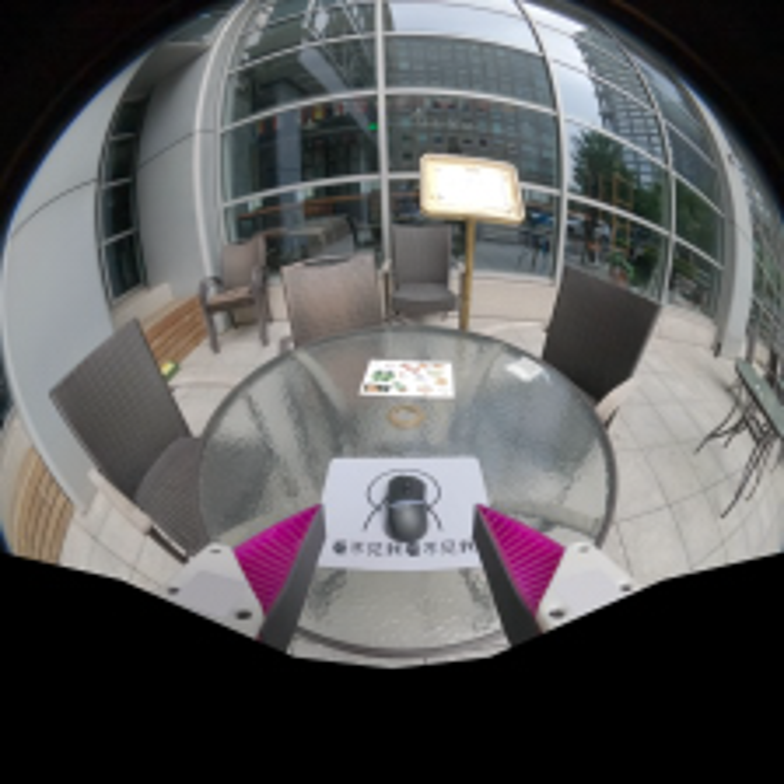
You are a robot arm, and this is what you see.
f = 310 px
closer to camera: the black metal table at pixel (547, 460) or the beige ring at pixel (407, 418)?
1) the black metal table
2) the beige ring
1
